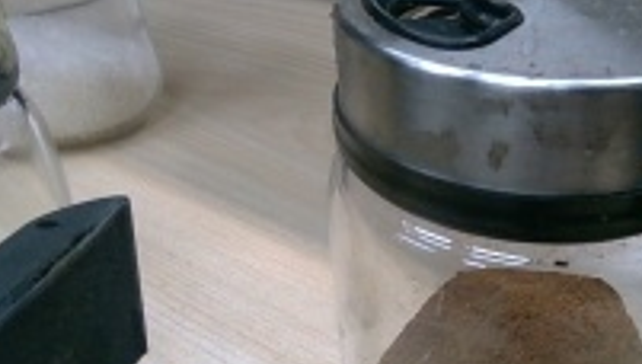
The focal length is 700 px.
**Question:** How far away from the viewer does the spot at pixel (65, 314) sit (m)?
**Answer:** 0.073

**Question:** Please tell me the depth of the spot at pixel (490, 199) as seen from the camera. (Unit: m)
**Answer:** 0.077

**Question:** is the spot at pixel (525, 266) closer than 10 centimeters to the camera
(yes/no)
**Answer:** yes

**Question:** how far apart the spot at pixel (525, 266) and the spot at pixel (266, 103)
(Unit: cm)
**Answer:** 24.1

